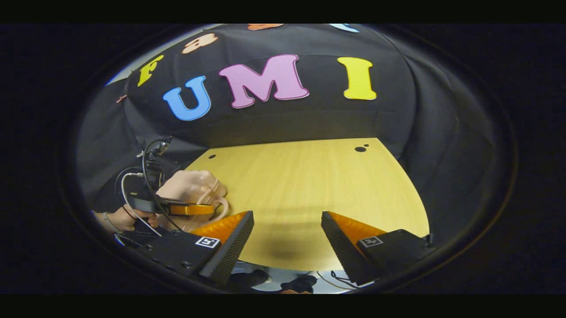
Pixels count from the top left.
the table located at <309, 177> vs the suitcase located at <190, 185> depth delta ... 16 cm
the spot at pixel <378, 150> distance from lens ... 54 cm
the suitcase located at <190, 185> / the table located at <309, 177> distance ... 41 cm
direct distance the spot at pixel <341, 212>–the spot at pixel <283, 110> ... 56 cm
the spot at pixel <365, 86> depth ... 40 cm
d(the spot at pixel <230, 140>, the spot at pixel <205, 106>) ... 31 cm
